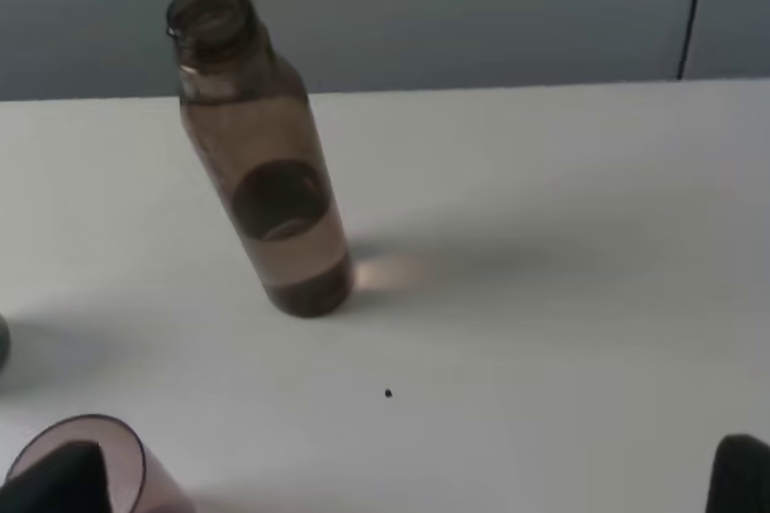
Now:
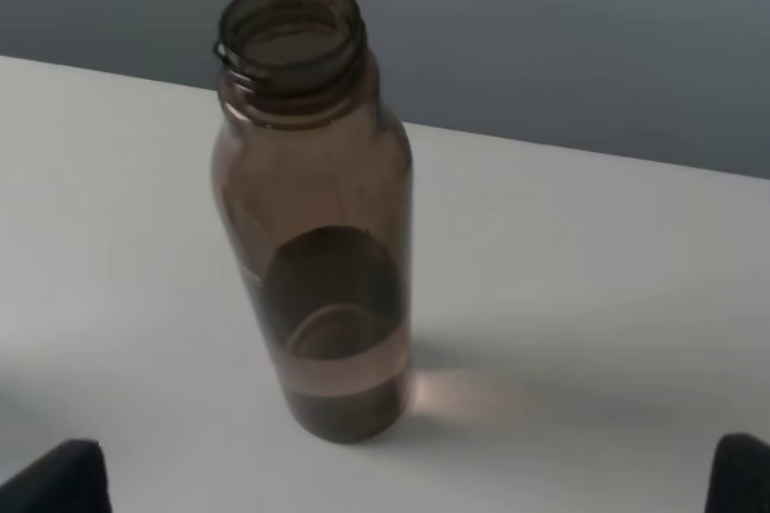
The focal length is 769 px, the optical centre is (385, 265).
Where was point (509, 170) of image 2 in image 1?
[410, 113]
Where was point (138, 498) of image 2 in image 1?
[172, 380]
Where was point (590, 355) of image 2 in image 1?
[483, 227]
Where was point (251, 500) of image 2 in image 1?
[253, 366]
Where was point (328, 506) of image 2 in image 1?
[308, 358]
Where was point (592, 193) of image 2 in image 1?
[473, 117]
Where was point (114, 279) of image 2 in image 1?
[123, 244]
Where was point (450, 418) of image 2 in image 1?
[387, 287]
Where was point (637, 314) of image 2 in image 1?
[514, 194]
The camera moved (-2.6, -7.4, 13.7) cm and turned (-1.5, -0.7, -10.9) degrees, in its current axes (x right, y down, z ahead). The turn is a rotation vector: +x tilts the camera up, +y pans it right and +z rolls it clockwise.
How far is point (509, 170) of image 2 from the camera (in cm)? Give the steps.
Match in image 1: (410, 113)
Lens distortion: small
With the camera's turn undone = (410, 113) rotated by (1.5, 0.7, 10.9) degrees = (450, 100)
Parallax in y = 100 - 170 = -70 px
Pixels from centre = 100 - 265 = -165 px
Depth = (focal length · move down - pixels from centre · move ahead) / parallax = (769 · (-7.4) - (-165) · 13.7) / (-70) = (-5690.6 - (-2260.5)) / (-70) = -3430.1 / (-70) = 49.0 cm
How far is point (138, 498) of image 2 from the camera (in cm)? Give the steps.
Match in image 1: (172, 380)
Lens distortion: small
With the camera's turn undone = (172, 380) rotated by (1.5, 0.7, 10.9) degrees = (167, 318)
Parallax in y = 318 - 498 = -180 px
Pixels from centre = 318 - 265 = 53 px
Depth = (focal length · move down - pixels from centre · move ahead) / parallax = (769 · (-7.4) - 53 · 13.7) / (-180) = (-5690.6 - 726.1) / (-180) = -6416.7 / (-180) = 35.6 cm
